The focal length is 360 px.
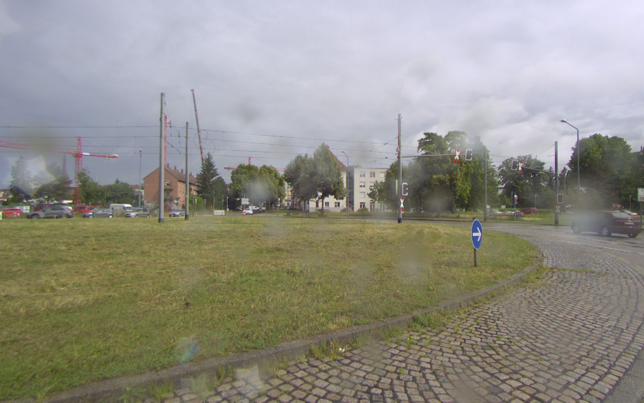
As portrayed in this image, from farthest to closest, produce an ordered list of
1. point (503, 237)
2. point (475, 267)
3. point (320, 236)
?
point (503, 237)
point (320, 236)
point (475, 267)

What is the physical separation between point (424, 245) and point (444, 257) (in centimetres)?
207

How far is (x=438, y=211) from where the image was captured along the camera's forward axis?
59175 mm

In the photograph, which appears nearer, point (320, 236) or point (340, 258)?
point (340, 258)

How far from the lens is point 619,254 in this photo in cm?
1066

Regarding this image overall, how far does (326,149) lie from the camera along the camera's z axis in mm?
61402

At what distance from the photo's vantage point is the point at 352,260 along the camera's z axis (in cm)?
748

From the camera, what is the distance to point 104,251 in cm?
818

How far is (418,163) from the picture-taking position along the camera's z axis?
5544 centimetres

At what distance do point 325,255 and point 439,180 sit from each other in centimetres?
4503

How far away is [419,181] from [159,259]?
161ft

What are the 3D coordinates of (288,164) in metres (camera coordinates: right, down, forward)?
(-6.80, -7.28, 72.13)

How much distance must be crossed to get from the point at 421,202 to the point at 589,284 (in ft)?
207

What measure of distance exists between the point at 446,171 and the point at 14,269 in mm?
49673

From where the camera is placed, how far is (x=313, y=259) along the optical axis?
7.59 metres

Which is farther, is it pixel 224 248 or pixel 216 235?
pixel 216 235

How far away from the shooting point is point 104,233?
11737mm

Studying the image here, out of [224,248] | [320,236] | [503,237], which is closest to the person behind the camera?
[224,248]

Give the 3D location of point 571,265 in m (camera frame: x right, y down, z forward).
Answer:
(5.60, 1.39, 7.95)

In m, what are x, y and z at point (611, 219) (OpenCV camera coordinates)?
(16.08, 0.96, 19.65)

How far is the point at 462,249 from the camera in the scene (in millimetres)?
9517

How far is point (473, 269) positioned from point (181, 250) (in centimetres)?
657

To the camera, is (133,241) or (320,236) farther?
(320,236)
